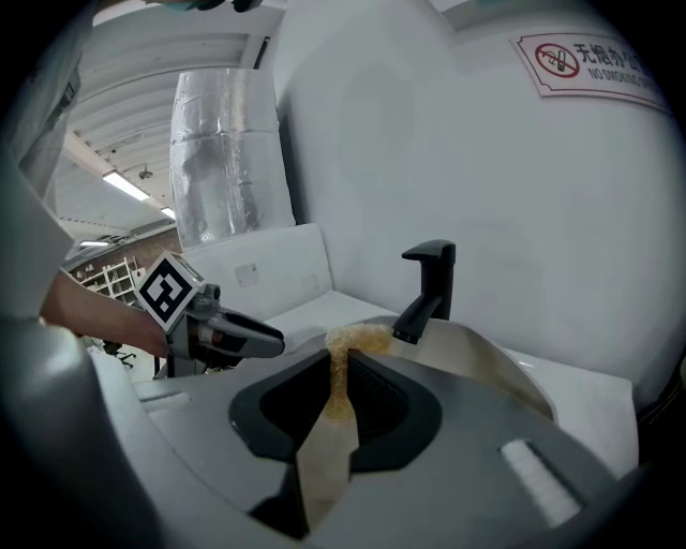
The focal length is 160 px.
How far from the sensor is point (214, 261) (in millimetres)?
347

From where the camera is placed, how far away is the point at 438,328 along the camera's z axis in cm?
17.3

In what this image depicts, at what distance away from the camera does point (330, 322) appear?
0.36 metres

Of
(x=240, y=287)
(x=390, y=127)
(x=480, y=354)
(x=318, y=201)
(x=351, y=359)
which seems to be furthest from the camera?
(x=318, y=201)

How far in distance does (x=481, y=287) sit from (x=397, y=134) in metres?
0.31

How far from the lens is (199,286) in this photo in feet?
0.46

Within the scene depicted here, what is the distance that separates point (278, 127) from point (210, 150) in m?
0.24

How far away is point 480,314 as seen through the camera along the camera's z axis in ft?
0.71

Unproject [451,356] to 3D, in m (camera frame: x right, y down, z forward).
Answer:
(0.125, 0.098, 0.147)

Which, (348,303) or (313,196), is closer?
(348,303)

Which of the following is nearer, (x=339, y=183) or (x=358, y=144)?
(x=358, y=144)

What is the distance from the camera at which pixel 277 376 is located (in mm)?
63

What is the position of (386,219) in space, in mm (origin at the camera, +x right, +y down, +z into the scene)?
(96, -105, 323)

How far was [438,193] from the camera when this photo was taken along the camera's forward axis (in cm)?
22.6

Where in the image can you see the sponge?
(360, 340)

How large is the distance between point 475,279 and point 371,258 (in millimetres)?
226

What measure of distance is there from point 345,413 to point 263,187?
1.834ft

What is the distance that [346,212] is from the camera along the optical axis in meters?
0.41
